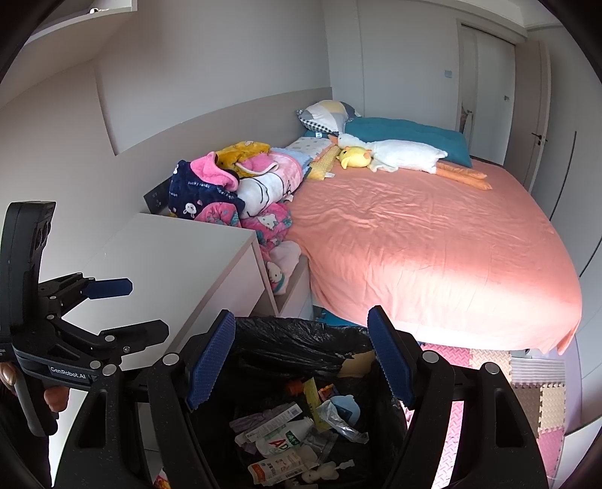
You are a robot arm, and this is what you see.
- the point at (x=460, y=409) depth value: 0.654 m
- closer to camera (the point at (x=354, y=239) vs the point at (x=385, y=162)): the point at (x=354, y=239)
- the point at (x=350, y=69) depth estimate: 2.021 m
- the point at (x=145, y=234)/the point at (x=168, y=263) farther from lens: the point at (x=145, y=234)
- point-to-point distance the point at (x=354, y=239)–the point at (x=294, y=409): 0.634 m
- depth reading for the point at (x=294, y=409): 0.426 m
